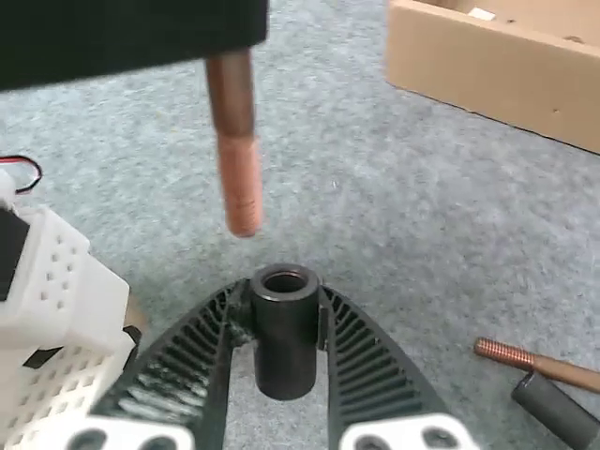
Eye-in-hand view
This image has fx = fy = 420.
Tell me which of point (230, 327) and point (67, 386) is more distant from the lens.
Point (67, 386)
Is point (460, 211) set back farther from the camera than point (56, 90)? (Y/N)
N
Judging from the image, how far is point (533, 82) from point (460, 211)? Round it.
9 cm
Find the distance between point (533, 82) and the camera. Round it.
26 cm
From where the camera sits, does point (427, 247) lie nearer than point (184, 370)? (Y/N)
N
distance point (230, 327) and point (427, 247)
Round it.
17 cm
